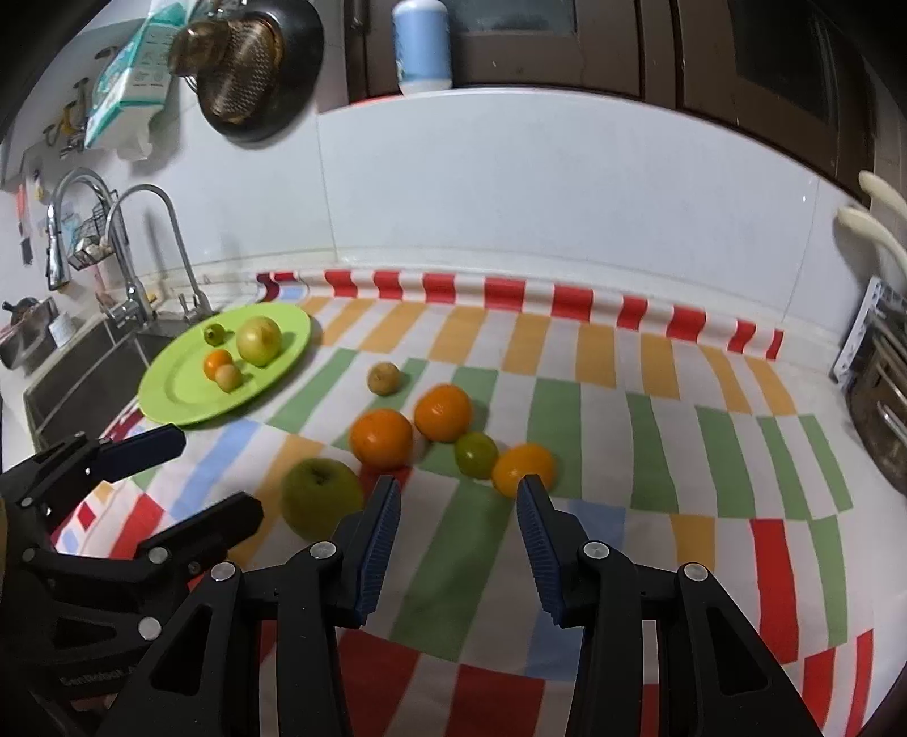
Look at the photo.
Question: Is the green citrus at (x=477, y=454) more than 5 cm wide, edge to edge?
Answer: no

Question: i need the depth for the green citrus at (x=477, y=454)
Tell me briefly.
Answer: Seen from the camera, the green citrus at (x=477, y=454) lies at a depth of 20.7 cm.

